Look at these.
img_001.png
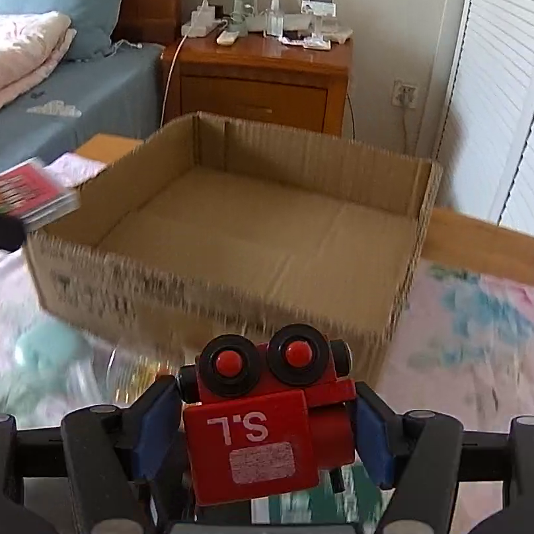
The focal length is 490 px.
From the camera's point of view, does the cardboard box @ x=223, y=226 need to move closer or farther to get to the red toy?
Closer
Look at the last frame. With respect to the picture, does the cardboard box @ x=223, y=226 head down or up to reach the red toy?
Down
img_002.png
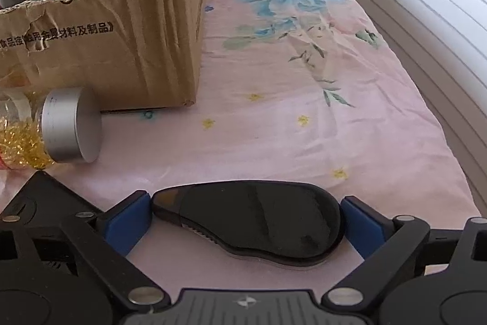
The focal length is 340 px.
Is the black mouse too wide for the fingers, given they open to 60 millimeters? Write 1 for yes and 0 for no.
0
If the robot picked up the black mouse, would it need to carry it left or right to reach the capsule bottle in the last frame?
Left
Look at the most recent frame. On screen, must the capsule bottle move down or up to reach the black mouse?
Down
